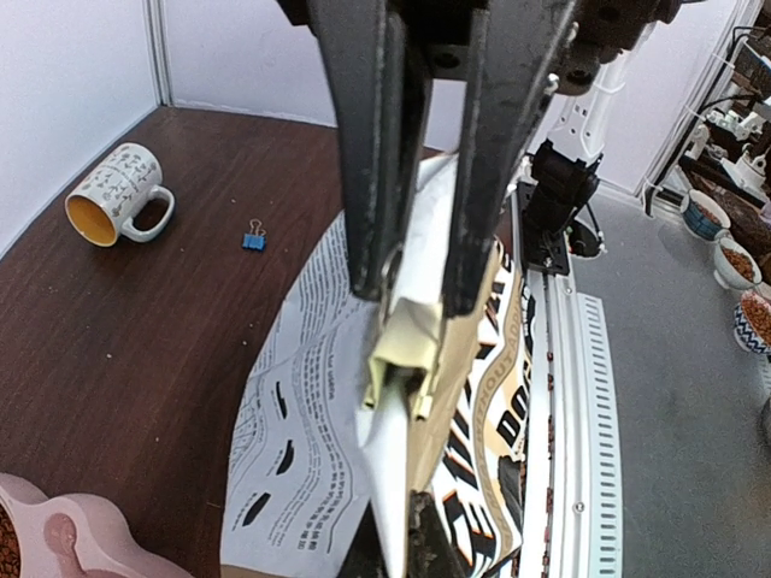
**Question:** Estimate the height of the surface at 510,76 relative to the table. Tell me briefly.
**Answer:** Relative to the table, the height of the surface at 510,76 is 12.9 in.

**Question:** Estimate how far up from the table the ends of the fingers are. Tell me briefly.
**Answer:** The tool tip's height over the table is 9.5 in.

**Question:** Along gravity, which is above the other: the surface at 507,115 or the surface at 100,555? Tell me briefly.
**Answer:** Of the surface at 507,115 and the surface at 100,555, the surface at 507,115 is higher.

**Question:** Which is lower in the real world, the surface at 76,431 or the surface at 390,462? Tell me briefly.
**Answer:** The one that's lower is the surface at 76,431.

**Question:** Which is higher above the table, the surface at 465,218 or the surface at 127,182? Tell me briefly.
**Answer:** The one that's higher is the surface at 465,218.

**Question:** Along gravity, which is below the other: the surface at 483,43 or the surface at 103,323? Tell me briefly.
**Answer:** Of the surface at 483,43 and the surface at 103,323, the surface at 103,323 is lower.

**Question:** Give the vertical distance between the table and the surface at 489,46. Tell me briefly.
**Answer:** The surface at 489,46 is 13.0 in above the table.

